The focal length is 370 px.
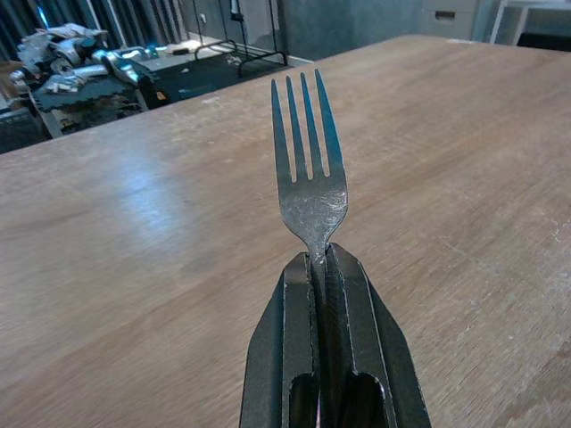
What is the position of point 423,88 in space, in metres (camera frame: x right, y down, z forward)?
(0.195, -0.178, 0.528)

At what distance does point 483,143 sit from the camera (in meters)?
0.370

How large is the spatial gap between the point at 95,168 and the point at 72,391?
293 mm

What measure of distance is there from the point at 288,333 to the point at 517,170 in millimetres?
325

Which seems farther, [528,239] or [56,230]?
[56,230]

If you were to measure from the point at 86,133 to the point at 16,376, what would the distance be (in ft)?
1.317

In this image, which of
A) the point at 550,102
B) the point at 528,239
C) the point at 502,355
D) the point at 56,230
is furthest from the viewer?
the point at 550,102

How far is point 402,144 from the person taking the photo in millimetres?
384

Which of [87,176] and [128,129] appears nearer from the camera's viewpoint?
[87,176]

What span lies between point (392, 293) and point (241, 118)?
0.358 meters

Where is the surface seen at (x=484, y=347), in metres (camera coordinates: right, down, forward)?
(0.100, 0.070, 0.186)

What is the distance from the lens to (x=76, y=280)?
0.262 m

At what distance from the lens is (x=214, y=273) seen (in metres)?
0.252

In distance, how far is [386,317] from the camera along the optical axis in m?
0.078

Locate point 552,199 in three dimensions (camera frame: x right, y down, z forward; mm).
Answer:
(204, -9, 281)

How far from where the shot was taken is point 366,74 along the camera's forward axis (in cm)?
61.3

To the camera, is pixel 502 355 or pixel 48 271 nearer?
pixel 502 355

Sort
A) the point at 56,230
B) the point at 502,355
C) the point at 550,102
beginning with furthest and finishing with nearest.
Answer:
1. the point at 550,102
2. the point at 56,230
3. the point at 502,355

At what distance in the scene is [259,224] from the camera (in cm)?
29.5

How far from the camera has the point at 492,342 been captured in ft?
0.615

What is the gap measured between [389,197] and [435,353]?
14.8cm

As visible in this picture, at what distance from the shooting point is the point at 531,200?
0.929 feet

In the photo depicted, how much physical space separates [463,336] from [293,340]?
6.21 inches
